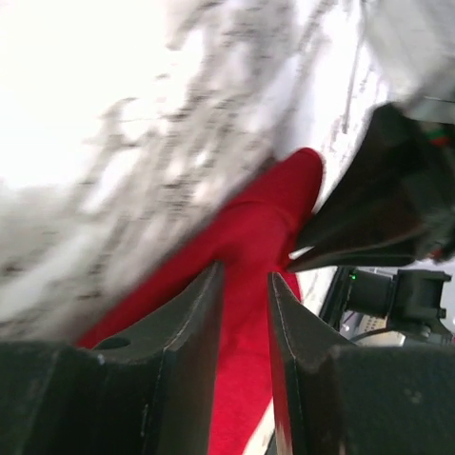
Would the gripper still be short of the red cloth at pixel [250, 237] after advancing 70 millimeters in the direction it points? no
